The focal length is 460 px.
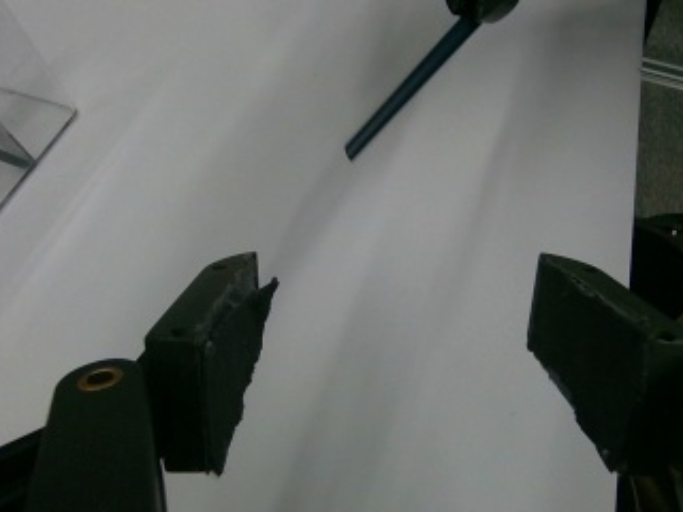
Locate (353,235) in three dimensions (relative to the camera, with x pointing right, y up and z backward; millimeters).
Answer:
(6, 10, -240)

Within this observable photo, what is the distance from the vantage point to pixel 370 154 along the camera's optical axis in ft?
0.863

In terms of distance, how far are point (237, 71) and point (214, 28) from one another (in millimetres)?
45

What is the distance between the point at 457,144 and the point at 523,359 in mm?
127

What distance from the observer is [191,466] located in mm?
73

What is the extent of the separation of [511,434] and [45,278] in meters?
0.229

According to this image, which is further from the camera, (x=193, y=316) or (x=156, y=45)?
(x=156, y=45)

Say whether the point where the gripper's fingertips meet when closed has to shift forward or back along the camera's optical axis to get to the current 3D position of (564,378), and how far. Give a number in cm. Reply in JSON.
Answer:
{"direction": "back", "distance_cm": 2.5}

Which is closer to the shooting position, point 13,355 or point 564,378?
point 564,378

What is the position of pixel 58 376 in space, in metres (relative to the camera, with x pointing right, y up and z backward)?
(-0.125, -0.053, -0.208)

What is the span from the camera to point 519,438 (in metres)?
0.196

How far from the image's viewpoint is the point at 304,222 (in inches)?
9.57

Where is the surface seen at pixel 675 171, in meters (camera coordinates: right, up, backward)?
(0.811, 0.205, -1.090)

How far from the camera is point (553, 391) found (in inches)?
8.07

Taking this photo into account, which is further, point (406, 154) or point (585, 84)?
point (585, 84)

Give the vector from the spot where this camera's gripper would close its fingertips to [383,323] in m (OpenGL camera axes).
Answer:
(0.006, -0.024, -0.106)

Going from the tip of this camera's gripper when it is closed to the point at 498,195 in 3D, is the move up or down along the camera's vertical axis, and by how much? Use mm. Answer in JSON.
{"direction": "up", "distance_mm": 41}

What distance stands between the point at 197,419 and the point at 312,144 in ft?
0.702

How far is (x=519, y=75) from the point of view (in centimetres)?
29.2

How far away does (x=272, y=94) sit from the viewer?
0.283 m

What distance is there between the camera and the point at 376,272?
231 mm

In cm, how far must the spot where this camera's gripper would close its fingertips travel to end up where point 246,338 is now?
4.0

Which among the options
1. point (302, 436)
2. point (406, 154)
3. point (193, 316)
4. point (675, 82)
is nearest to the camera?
point (193, 316)

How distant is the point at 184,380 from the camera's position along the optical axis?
70 mm

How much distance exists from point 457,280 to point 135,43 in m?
0.254

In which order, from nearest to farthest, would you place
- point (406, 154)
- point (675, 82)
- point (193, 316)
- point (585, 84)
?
point (193, 316)
point (406, 154)
point (585, 84)
point (675, 82)

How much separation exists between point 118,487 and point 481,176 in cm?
24.1
